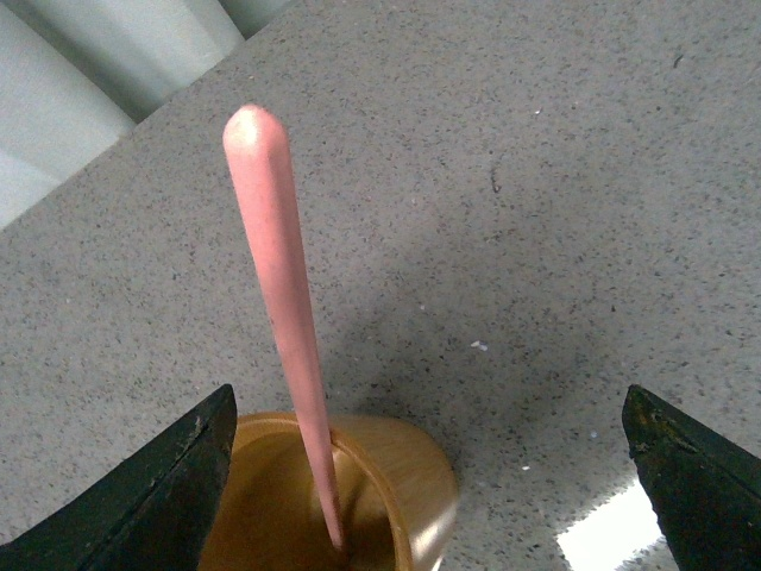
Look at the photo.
### Relative to the TCP, is the pink-red chopstick @ (x=282, y=289) off to the right?
No

### How far left or right should I steer the arm to line up with the holder @ (x=392, y=488)? Answer in inches.
0.2 inches left

### Given the wrist camera frame, should the end effector be moved up or down to point directly at the holder @ (x=392, y=488)?
Down

